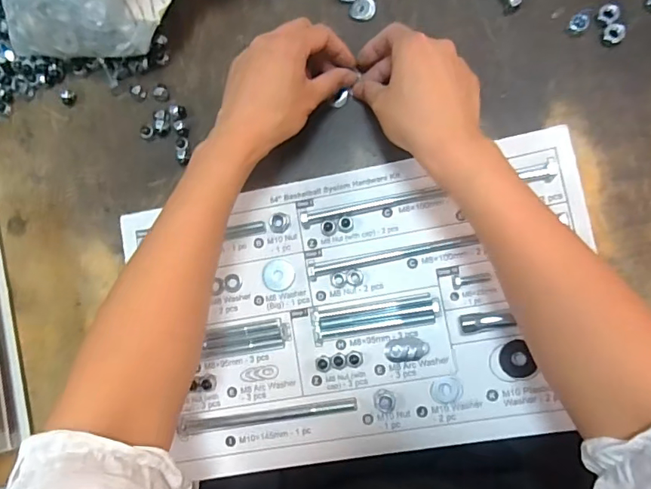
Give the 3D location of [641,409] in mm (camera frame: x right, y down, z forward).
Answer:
(181, 95, 287)

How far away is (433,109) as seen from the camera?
1.170 feet

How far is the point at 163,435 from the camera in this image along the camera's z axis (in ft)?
1.09

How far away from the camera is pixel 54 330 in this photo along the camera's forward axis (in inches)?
18.11

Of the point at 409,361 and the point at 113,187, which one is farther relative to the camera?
the point at 113,187

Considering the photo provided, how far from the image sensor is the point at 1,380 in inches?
17.27

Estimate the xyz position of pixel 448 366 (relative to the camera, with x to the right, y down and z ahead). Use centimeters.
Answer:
(10.1, 10.1, 41.1)

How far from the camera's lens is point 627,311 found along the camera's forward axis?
0.30 meters

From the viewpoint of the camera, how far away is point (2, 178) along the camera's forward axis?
492 millimetres

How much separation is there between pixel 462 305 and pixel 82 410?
0.29 metres

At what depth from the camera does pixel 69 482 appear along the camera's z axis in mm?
270

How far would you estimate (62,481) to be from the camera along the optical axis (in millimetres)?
269

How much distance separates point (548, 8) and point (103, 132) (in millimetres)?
424

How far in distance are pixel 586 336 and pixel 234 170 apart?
0.856 ft

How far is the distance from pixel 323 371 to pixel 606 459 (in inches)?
8.27

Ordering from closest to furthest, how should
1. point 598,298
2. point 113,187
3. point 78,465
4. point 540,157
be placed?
point 78,465, point 598,298, point 540,157, point 113,187

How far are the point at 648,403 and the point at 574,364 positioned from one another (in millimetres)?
43

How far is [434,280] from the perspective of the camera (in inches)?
16.63

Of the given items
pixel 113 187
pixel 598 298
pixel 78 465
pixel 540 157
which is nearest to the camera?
pixel 78 465

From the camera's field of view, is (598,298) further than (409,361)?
No

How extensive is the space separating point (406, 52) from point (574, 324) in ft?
0.73

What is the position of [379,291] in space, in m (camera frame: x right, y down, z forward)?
(0.046, 0.041, 0.429)

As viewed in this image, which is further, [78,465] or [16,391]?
[16,391]
